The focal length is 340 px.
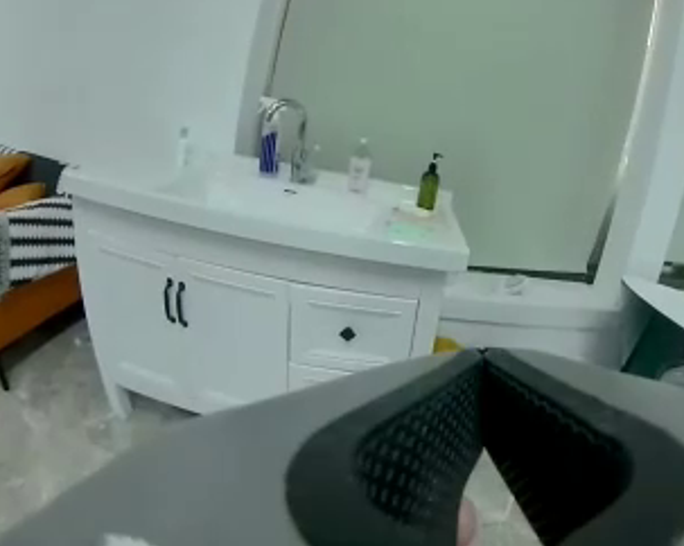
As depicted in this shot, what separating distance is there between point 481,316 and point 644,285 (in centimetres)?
61.4

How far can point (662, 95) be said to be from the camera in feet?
2.63

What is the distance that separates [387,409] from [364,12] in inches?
54.87

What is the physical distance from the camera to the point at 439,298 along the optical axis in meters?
0.76

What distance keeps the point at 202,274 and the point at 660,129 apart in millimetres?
1608

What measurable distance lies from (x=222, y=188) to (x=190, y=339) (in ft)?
1.41

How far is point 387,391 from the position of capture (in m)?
0.09

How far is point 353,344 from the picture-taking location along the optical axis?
84.8 cm

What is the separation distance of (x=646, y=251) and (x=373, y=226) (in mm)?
1181

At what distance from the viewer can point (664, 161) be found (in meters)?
0.87

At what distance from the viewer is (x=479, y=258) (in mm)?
1379

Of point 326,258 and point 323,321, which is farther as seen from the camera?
point 323,321

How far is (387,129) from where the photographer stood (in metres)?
1.23

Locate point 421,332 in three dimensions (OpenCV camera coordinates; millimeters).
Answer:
(176, 144, 804)

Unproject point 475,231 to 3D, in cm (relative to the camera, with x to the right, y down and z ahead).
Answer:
(53.7, -16.1, 133.3)

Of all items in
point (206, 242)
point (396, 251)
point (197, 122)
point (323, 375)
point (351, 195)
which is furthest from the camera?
point (197, 122)

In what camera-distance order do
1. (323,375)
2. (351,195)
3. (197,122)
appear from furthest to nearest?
(197,122) > (351,195) > (323,375)

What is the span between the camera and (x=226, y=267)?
2.709ft

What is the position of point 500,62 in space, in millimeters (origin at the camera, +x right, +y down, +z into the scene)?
(555, -803, 1032)

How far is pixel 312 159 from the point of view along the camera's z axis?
1058mm

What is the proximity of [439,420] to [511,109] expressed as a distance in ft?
4.45

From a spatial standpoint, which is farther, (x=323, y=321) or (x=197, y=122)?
(x=197, y=122)
